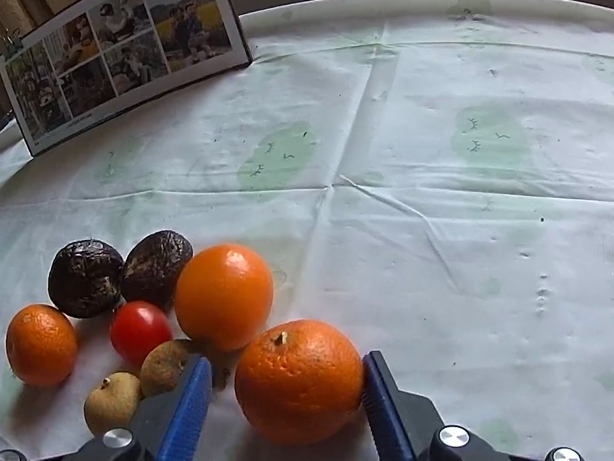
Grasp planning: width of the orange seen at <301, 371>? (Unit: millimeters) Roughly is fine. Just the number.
38
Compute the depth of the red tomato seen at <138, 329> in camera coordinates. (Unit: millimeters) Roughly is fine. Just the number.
144
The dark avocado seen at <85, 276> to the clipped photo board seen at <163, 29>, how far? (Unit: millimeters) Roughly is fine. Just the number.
292
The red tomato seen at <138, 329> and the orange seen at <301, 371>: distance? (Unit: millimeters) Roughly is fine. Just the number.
74
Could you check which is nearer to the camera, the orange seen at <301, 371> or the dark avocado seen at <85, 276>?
orange
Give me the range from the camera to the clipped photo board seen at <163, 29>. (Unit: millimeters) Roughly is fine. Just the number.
328
